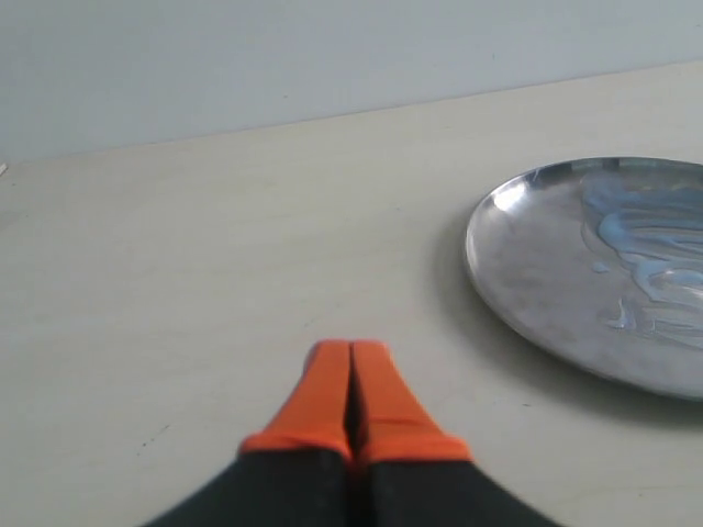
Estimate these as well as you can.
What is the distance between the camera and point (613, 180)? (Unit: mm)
469 millimetres.
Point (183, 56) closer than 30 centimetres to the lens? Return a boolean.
False
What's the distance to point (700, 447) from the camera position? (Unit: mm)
274 millimetres.
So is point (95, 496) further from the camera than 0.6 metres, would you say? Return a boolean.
False
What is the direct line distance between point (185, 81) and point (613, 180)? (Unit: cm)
46.1 centimetres.
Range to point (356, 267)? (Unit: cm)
42.2 centimetres.
